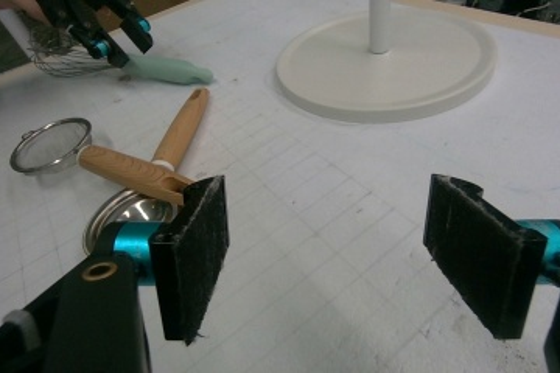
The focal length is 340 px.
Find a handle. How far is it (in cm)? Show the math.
Location: (133, 173)
Opposite edges: (127, 187), (139, 158)
Span in pixels = √((139 - 127)² + (187 - 158)²) = 31 px
Physical span ≈ 2.2 cm
Distance = focal length × physical span / span in pixels = 340 × 2.2 / 31 = 24.1 cm
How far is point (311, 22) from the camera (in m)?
0.441
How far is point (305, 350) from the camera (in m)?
0.164
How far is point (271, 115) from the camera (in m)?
0.306
